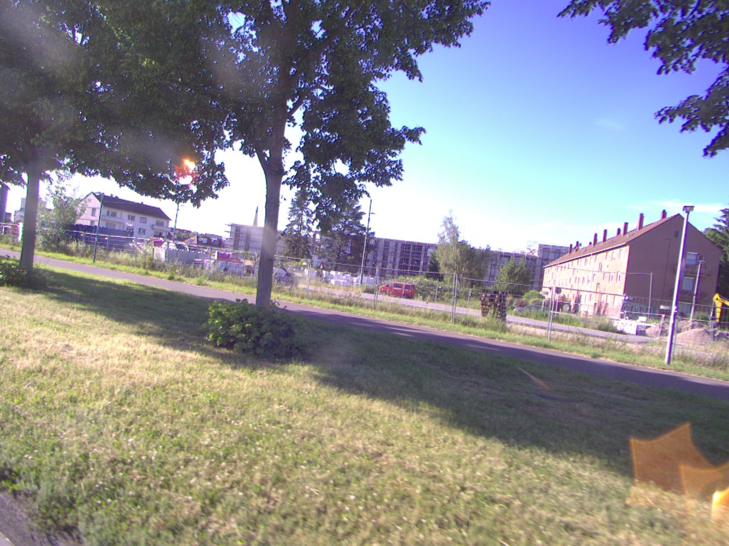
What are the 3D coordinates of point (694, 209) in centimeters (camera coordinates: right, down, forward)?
(908, -168, 1257)

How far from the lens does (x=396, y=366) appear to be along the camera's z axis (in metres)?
7.86

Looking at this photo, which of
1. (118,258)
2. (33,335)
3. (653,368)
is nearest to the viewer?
(33,335)

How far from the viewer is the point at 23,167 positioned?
43.6ft

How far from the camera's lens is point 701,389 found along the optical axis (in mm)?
9906

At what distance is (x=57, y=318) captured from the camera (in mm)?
7741

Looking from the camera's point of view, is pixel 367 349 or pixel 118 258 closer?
pixel 367 349

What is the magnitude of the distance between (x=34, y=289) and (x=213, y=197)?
7.50 metres

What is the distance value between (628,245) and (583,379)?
5149 centimetres

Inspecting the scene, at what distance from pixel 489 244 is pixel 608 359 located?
54414 mm

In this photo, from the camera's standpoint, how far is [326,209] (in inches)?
395

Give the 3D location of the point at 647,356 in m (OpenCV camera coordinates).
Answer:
(8.69, 2.48, 13.89)

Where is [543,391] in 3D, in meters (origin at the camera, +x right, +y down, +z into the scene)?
(3.14, 2.00, 7.89)

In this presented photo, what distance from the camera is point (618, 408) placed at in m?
7.02

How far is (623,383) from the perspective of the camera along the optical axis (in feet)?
30.0

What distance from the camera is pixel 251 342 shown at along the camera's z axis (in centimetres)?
732

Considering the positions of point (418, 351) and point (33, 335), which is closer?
point (33, 335)

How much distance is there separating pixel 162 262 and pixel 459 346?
21.6 meters

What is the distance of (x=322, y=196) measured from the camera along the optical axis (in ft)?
32.6

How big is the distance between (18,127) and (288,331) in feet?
32.9

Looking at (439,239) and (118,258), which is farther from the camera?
(439,239)

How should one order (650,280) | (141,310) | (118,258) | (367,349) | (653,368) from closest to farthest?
1. (367,349)
2. (141,310)
3. (653,368)
4. (118,258)
5. (650,280)

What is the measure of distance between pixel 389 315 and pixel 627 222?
60.2 meters
